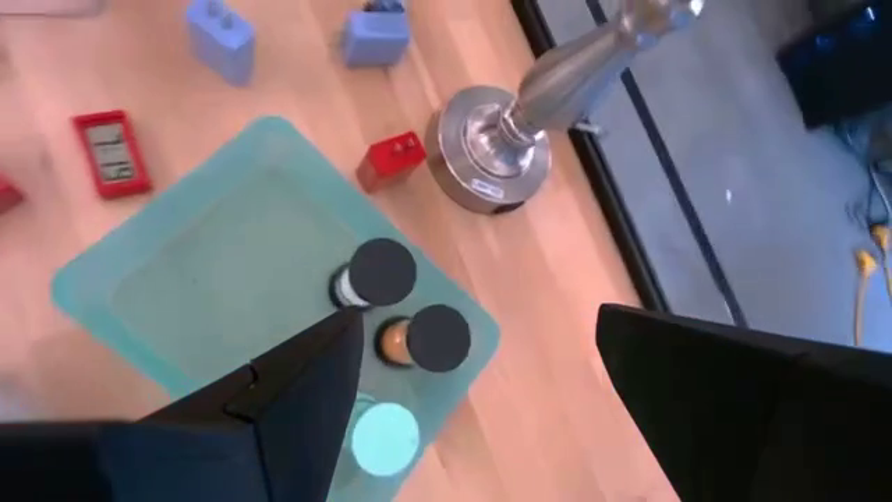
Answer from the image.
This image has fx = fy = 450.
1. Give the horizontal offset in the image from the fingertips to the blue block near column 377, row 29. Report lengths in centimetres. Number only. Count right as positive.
-7
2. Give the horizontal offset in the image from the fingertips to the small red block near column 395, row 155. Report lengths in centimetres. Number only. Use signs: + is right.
-5
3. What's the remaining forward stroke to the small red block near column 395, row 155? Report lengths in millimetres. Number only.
288
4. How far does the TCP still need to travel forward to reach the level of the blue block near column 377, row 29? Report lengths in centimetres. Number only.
36
